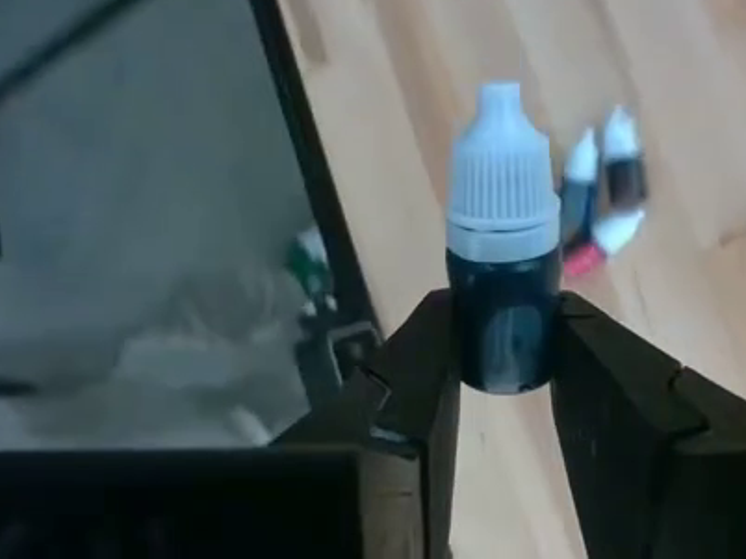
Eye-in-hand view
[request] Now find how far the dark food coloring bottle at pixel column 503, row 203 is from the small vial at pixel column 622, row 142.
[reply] 230 mm.
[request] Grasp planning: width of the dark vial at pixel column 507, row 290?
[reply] 15 mm.
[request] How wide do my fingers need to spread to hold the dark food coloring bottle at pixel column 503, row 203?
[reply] 16 mm.
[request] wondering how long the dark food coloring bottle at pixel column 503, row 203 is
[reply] 47 mm.
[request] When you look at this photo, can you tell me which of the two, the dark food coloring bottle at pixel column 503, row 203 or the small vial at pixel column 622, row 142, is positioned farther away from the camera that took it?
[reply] The small vial.
